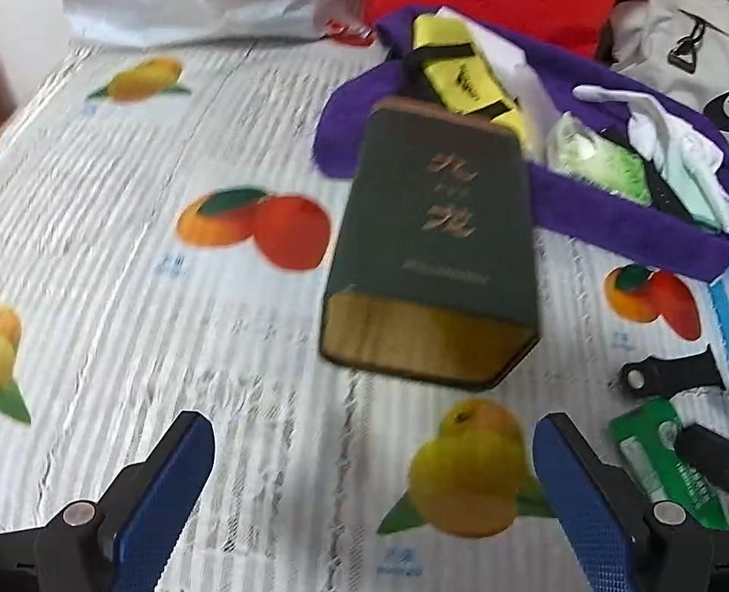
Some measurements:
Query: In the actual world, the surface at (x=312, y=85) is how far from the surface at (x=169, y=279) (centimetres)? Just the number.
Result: 19.2
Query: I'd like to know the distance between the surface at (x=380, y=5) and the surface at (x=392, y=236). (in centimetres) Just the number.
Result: 31.6
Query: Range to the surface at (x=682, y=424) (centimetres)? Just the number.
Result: 20.6
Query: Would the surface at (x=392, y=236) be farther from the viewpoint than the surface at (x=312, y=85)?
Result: nope
